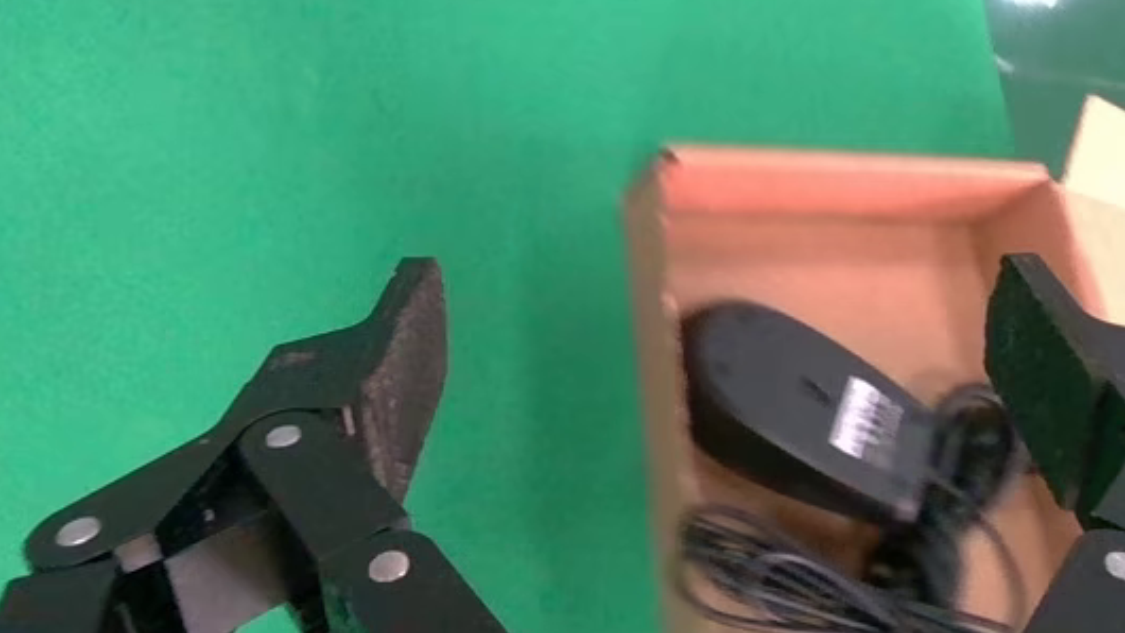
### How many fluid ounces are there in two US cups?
There are 16 US fluid ounces in two US cups.

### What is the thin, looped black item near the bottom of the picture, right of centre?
A bundled black cable

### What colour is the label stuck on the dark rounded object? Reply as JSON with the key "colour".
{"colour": "white"}

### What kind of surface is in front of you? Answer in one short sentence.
It is a flat, plain green surface.

### For a two-finger grasp, how wide is the black oval mouse seen at (790,402) in centimetres?
5.7

### The black oval mouse seen at (790,402) length in centimetres?
9.9

### depth from camera for the black oval mouse seen at (790,402)
(in centimetres)
32.3

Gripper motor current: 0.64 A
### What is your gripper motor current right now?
0.64 A

